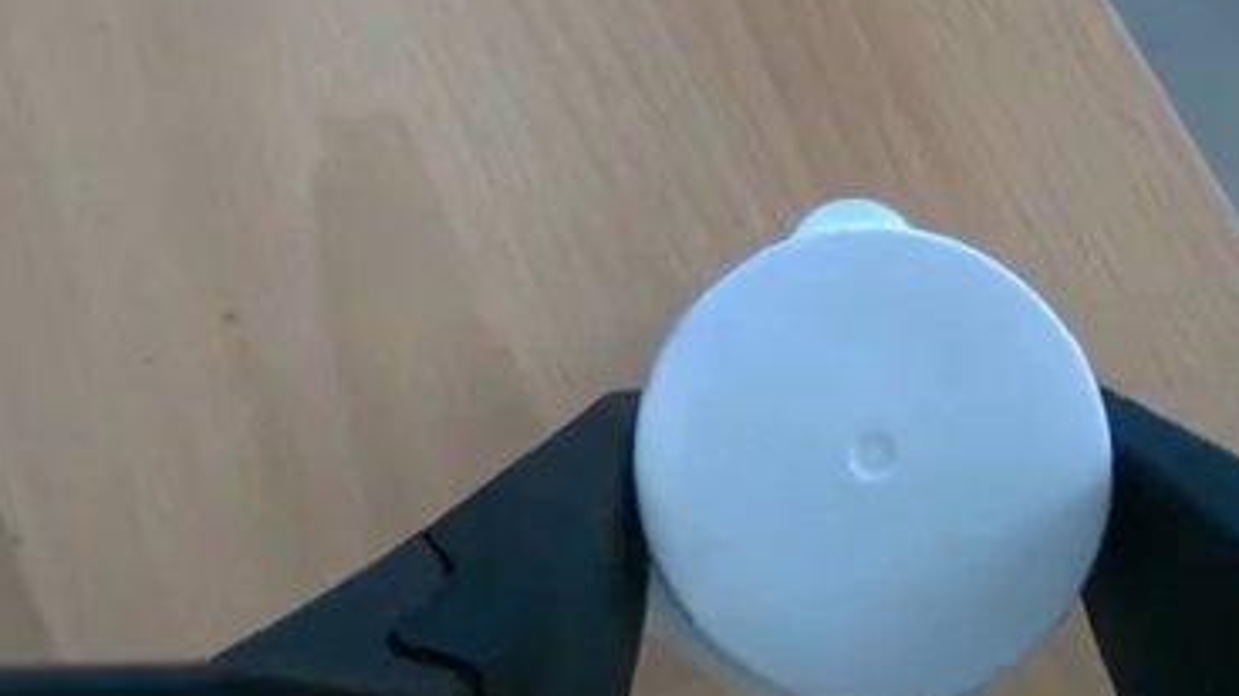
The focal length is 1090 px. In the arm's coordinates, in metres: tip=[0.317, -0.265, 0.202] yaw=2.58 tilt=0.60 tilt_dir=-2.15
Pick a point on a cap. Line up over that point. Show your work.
Cap: at (683, 552)
Spot straight below the gripper: (872, 433)
Error right in the image ≈ -0.017 m
Error up in the image ≈ -0.011 m
Image right, in the arm's axes = (cos(yaw), sin(yaw)) = (cos(2.58), sin(2.58)) = (-0.846, 0.533)
Image up, in the arm's axes = (-sin(yaw), cos(yaw)) = (-0.533, -0.846)
Move = error right · image right + error up · image up = -0.017 · (-0.846, 0.533) + (-0.011) · (-0.533, -0.846) = (0.020, 0.000) m
Goal = tip + move = (0.317, -0.265) + (0.020, 0.000) = (0.337, -0.265) m
Distance to move = √(0.020² + 0.000²) = 0.02000 m
Already lined up (within 0.02 m)? 0.02000 ≥ 0.02, so no
